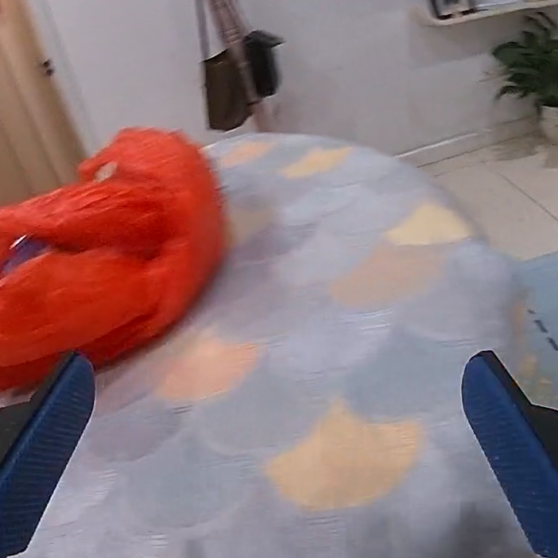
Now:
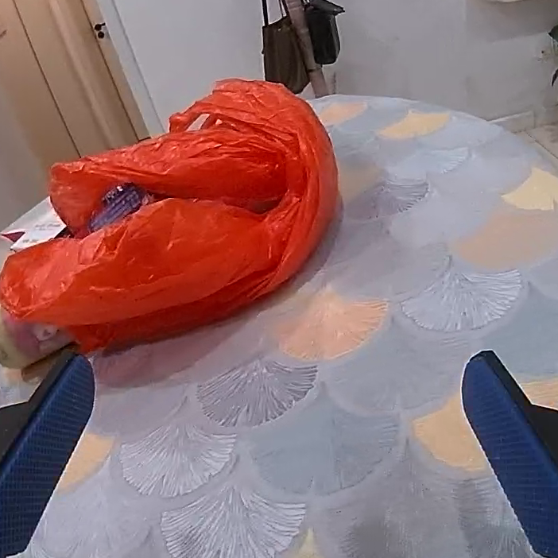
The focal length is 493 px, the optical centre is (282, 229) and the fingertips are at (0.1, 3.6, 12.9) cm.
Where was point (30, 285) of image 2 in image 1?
out of view
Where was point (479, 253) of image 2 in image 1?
[355, 292]
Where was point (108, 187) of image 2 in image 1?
[13, 238]
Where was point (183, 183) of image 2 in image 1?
[74, 233]
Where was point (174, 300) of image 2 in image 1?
[62, 345]
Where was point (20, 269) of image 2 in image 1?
out of view
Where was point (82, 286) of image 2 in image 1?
out of view
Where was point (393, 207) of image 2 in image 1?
[280, 248]
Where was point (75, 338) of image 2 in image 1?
out of view
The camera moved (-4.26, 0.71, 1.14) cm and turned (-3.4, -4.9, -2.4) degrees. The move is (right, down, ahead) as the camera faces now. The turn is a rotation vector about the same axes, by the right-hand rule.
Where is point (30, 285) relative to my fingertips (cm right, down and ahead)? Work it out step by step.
In image 1: out of view, so can't triangulate
Estimated depth: about 23.6 cm
Right of the camera: about -13.4 cm
Down from the camera: about 3.0 cm
Offset = (right, down, depth) - fingertips = (-13.4, 3.0, 23.6) - (0.1, 3.6, 12.9) = (-13.5, -0.6, 10.7) cm
Between the fingers? no
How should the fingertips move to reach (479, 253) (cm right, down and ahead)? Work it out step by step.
In image 1: (355, 292)
Lens distortion: too large to triangulate
Estimated depth: about 23.6 cm
Right of the camera: about 10.0 cm
Down from the camera: about 1.2 cm
Offset = (right, down, depth) - fingertips = (10.0, 1.2, 23.6) - (0.1, 3.6, 12.9) = (9.9, -2.4, 10.7) cm
Between the fingers? no
